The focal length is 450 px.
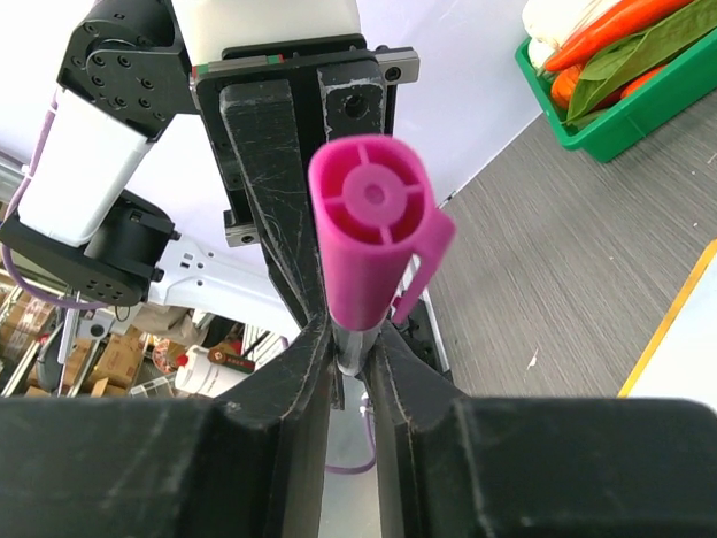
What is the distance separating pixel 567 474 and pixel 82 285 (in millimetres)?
465

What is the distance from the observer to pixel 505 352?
0.484 meters

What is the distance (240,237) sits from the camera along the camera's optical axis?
0.708 ft

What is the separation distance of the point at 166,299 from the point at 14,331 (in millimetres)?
3046

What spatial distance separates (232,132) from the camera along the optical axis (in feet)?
0.469

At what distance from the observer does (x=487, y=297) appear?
21.26 inches

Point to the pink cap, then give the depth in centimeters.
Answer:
(372,198), 6.1 centimeters

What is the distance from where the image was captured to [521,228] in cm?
54.7

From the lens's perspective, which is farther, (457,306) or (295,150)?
(457,306)

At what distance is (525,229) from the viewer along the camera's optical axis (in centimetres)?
53.9

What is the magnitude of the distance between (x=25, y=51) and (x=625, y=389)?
29.47 inches

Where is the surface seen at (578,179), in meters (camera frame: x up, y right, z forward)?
(0.101, 0.250, 0.507)

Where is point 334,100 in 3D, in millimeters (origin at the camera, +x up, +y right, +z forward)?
(54, -8, 143)

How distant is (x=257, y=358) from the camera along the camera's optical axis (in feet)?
2.950

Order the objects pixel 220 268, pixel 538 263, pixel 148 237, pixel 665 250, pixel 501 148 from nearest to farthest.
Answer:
pixel 665 250 < pixel 148 237 < pixel 220 268 < pixel 538 263 < pixel 501 148

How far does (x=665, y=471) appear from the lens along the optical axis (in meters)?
0.031

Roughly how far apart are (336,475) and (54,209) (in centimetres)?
47.8

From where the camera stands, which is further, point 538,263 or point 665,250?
point 538,263

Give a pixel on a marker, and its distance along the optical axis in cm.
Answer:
(380, 269), 6.6 cm
